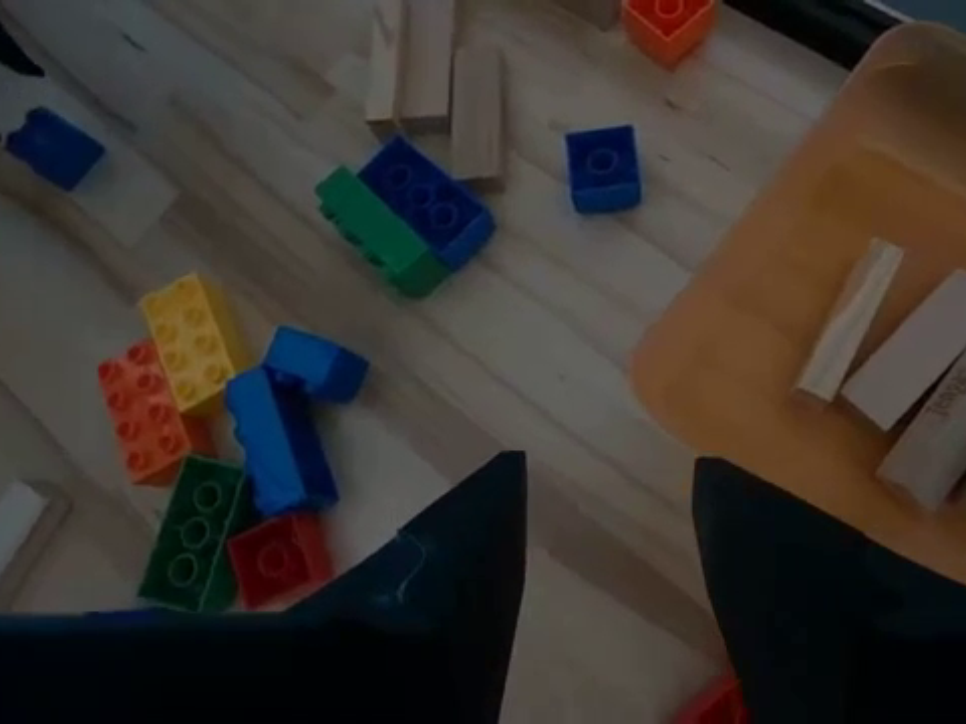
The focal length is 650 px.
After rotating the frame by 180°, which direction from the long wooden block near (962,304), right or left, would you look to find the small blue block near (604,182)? Right
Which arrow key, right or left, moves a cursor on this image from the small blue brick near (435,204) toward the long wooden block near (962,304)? Right
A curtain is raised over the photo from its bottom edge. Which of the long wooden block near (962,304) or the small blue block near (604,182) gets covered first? The long wooden block
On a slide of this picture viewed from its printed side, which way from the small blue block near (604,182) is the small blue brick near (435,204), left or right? Left
